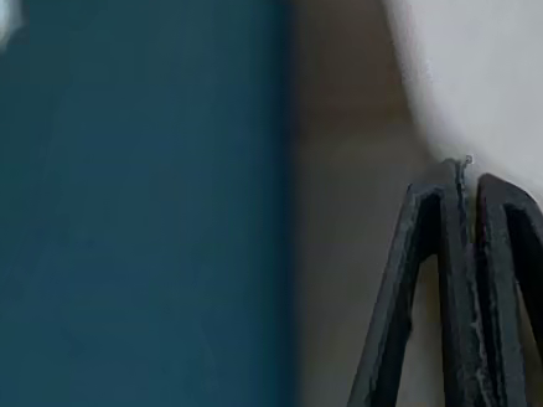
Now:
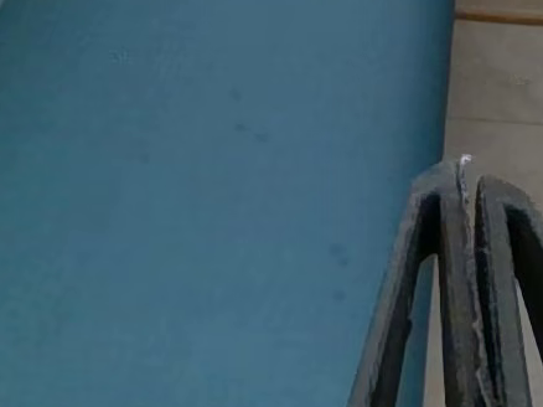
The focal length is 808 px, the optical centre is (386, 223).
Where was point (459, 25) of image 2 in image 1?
[300, 141]
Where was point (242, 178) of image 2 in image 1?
[92, 326]
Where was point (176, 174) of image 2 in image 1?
[22, 332]
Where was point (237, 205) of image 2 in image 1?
[89, 354]
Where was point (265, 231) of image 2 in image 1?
[122, 377]
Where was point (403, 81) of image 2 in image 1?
[246, 208]
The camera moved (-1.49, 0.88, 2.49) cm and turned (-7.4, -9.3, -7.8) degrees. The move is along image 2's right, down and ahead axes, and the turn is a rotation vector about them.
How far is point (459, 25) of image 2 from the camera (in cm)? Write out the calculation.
Same point in image 1: (300, 141)
Lens distortion: small
With the camera's turn undone = (300, 141) rotated by (7.4, 9.3, 7.8) degrees = (450, 32)
Disparity in x = 450 − 459 = -9 px, too small to triangulate
Estimated depth ≈ 167.0 cm
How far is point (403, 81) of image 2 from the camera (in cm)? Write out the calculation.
Same point in image 1: (246, 208)
Lens distortion: small
With the camera's turn undone = (246, 208) rotated by (7.4, 9.3, 7.8) degrees = (388, 94)
Disparity in x = 388 − 403 = -15 px
Pixels from centre = 388 − 386 = 2 px
Depth = (focal length × move right − pixels from centre × move ahead) / disparity = (808 × (-1.49) − 2 × 2.49) / (-15) = (-1203.92 − 4.98) / (-15) = -1208.9 / (-15) = 80.6 cm
